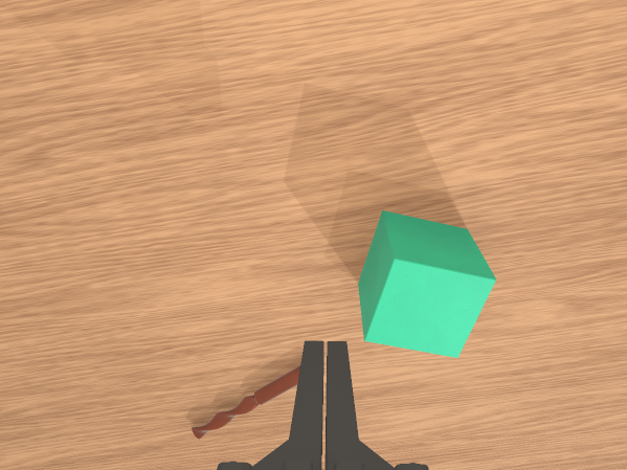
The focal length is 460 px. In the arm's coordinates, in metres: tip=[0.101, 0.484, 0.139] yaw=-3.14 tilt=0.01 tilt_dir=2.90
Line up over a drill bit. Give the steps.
Drill bit: pixel (251, 402)
Going straight down, the gripper lands at: (325, 207)
Gap right in the image ≈ -0.049 m
Gap up in the image ≈ -0.147 m
Image right, in the arm's axes = (cos(yaw), sin(yaw)) = (cos(-3.14), sin(-3.14)) = (-1.000, -0.002)
Image up, in the arm's axes = (-sin(yaw), cos(yaw)) = (0.002, -1.000)
Move = gap right * image right + gap up * image up = -0.049 * (-1.000, -0.002) + (-0.147) * (0.002, -1.000) = (0.049, 0.147) m
Goal = tip + move = (0.101, 0.484) + (0.049, 0.147) = (0.150, 0.631) m
Distance to move = sqrt(0.049^2 + 0.147^2) = 0.155 m
Already lined up (within 0.02 m)? 0.155 >= 0.02, so no
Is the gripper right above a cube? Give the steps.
Cube: pixel (422, 285)
Going straight down, the gripper lands at: (325, 207)
Gap right in the image ≈ 0.047 m
Gap up in the image ≈ -0.016 m
Image right, in the arm's axes = (cos(yaw), sin(yaw)) = (cos(-3.14), sin(-3.14)) = (-1.000, -0.002)
Image up, in the arm's axes = (-sin(yaw), cos(yaw)) = (0.002, -1.000)
Move = gap right * image right + gap up * image up = 0.047 * (-1.000, -0.002) + (-0.016) * (0.002, -1.000) = (-0.047, 0.016) m
Goal = tip + move = (0.101, 0.484) + (-0.047, 0.016) = (0.054, 0.500) m
Distance to move = sqrt((-0.047)^2 + 0.016^2) = 0.050 m
Lined up (within 0.02 m)? 0.050 >= 0.02, so no
